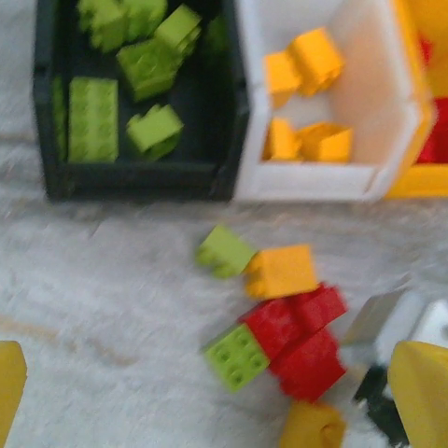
Would you be wrong to say the lime green brick at (154, 133) is in neither the centre nor the right of the picture?
[A] no
[B] yes
[A]

For the longest reach from an image edge to the lime green brick at (154, 133), should the arm enter from the left or right edge?
[A] right
[B] left
[A]

Suppose the image is mirrored across its vertical midline. Is the white container at (370, 100) then right or left of centre?
[A] right
[B] left
[B]

